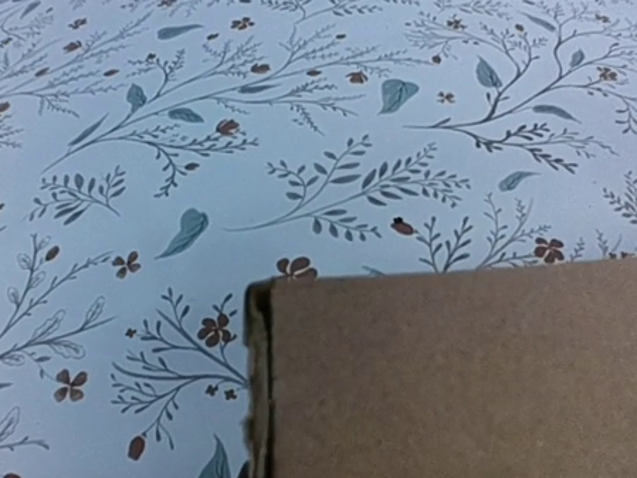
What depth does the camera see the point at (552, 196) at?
20.2 centimeters
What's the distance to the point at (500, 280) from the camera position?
6.8 centimeters
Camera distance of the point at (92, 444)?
14.1 centimeters
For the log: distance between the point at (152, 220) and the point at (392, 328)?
15.9 centimeters
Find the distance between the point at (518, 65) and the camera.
26.4 centimeters
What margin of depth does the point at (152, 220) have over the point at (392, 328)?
13.6 centimeters
